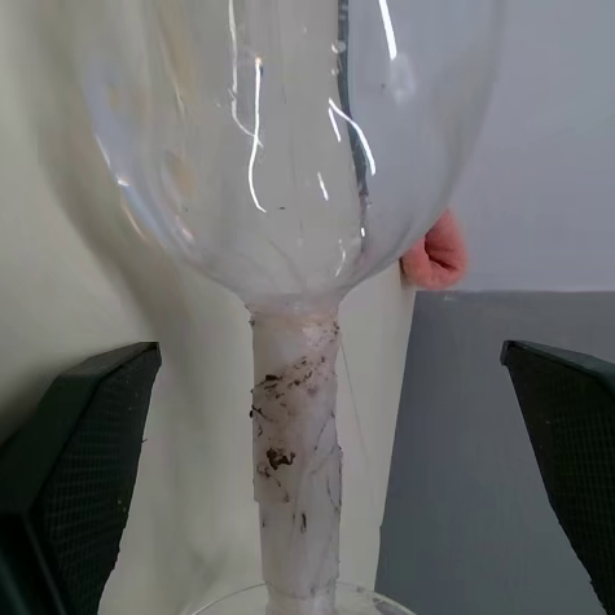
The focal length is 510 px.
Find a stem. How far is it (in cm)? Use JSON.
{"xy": [297, 455], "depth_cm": 9.3}
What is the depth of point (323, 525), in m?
0.096
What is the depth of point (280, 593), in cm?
9.8
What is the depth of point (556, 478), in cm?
8.3
